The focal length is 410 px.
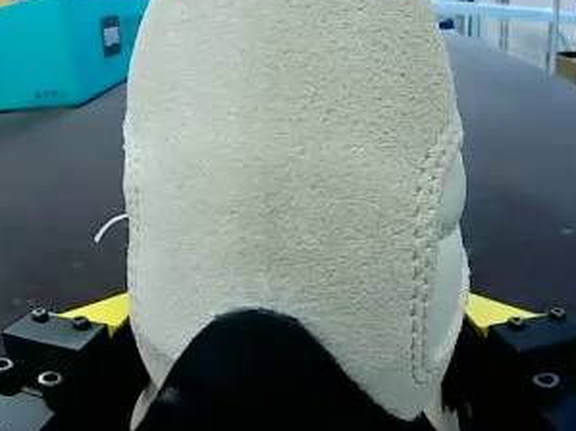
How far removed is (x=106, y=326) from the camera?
0.266 ft

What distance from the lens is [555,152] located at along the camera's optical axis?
26.1 centimetres

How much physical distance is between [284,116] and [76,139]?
0.339 metres

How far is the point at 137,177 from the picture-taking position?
65mm

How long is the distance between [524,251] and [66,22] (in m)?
0.483

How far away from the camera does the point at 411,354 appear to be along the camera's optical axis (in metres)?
0.060

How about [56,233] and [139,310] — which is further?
[56,233]

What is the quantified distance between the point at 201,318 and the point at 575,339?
0.073 m

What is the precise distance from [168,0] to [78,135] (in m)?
0.339

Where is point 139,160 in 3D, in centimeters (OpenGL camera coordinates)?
(-2.5, 0.8, -6.4)

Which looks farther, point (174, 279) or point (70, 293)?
point (70, 293)

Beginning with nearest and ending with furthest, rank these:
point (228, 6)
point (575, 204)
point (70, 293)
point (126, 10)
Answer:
point (228, 6) → point (70, 293) → point (575, 204) → point (126, 10)

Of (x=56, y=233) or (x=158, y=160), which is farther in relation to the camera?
(x=56, y=233)

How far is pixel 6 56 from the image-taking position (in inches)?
15.66

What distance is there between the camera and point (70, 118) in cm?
39.3

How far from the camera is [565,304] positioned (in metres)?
0.137

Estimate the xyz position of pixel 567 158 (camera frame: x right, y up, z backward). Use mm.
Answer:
(208, 33, -251)

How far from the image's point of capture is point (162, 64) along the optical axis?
0.059m

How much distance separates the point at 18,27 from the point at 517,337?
1.776 ft

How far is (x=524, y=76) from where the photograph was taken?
484 mm

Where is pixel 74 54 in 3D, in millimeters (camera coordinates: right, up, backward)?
(-256, 178, -405)

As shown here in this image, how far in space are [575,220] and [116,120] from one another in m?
0.394

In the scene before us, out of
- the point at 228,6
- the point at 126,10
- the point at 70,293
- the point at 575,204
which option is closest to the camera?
the point at 228,6
